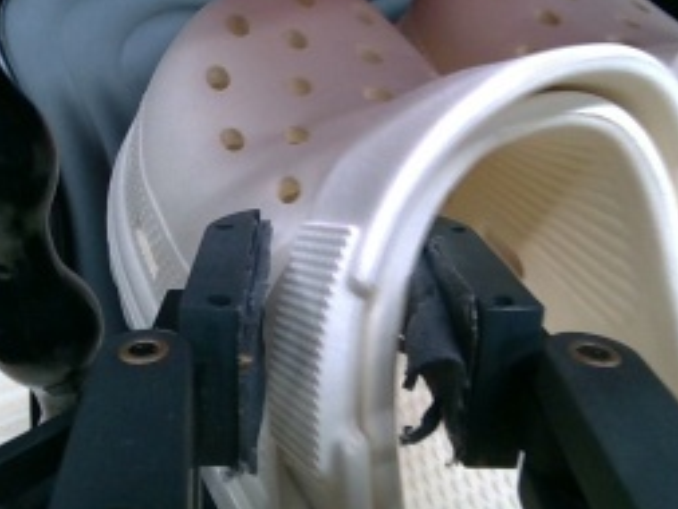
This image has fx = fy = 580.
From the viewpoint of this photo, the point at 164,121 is 14.6 centimetres away.
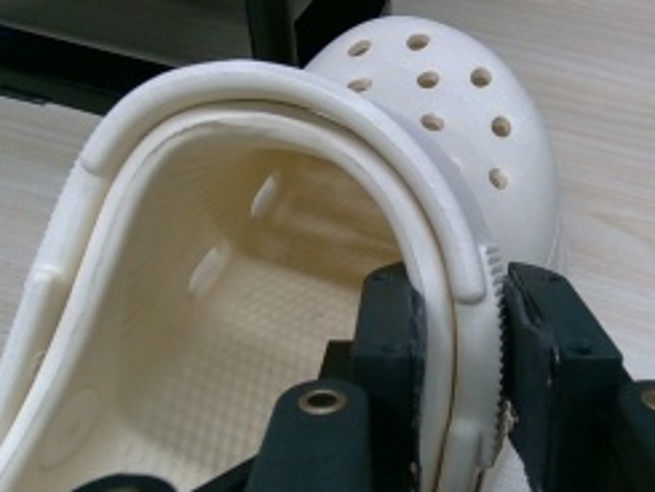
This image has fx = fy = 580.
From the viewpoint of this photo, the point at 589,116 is 26.6 centimetres away.
